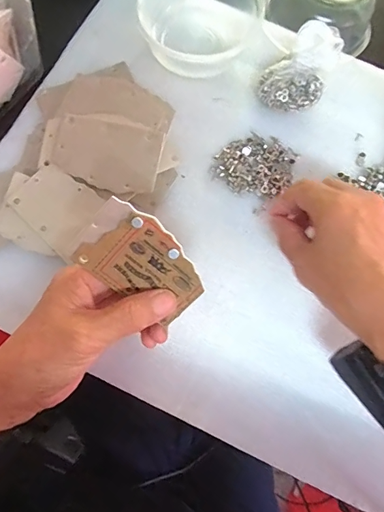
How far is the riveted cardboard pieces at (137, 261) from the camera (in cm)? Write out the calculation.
Opposite edges: (92, 220), (198, 298)
True span ≈ 8.4 cm
Span in the image = sqrt((198 - 92)^2 + (298 - 220)^2) = 132 px
Focal length ≈ 410 px
Distance from the camera = focal length * true span / span in the image = 410 * 8.4 / 132 = 26.1 cm
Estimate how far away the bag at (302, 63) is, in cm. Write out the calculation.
Opposite edges: (336, 28), (270, 108)
True span ≈ 9.2 cm
Span in the image = sqrt((336 - 270)^2 + (108 - 28)^2) = 104 px
Distance from the camera = focal length * true span / span in the image = 410 * 9.2 / 104 = 36.3 cm
